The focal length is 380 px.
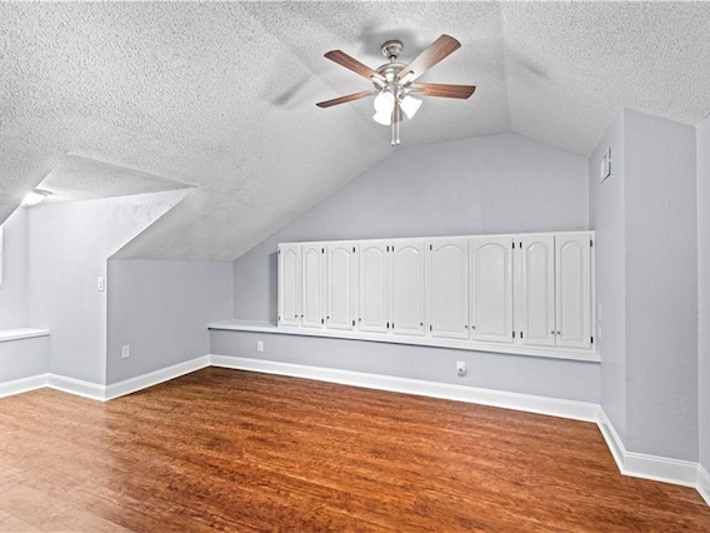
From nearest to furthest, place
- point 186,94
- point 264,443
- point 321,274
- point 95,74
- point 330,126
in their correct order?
1. point 95,74
2. point 186,94
3. point 264,443
4. point 330,126
5. point 321,274

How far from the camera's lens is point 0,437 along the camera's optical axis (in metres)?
2.88

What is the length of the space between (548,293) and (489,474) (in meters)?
1.73

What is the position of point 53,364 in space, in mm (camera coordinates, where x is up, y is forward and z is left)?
(-1092, 4123, 3364)

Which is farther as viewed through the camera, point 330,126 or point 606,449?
point 330,126

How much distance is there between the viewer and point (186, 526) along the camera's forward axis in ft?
6.33

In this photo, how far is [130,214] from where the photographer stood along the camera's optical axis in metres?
3.71

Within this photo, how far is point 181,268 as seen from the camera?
15.0 feet

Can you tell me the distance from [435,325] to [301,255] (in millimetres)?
1746

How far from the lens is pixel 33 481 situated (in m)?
2.31

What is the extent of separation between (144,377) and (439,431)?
316 centimetres

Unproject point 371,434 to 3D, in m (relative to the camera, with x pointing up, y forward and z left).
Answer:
(-1.34, 3.02, -0.13)

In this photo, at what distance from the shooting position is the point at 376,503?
2.14 metres

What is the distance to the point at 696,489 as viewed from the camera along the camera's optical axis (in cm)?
230

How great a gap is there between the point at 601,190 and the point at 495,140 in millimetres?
1289

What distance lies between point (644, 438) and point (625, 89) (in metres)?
2.15

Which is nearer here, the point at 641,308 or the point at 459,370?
the point at 641,308

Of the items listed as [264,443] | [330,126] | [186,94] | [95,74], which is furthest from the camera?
[330,126]

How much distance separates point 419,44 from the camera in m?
2.29

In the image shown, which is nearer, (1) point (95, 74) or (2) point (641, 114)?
(1) point (95, 74)

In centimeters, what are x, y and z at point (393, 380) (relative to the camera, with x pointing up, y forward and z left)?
(-123, 409, -41)

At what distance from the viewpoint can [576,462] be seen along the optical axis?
2.62 meters

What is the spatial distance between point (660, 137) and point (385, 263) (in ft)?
7.95
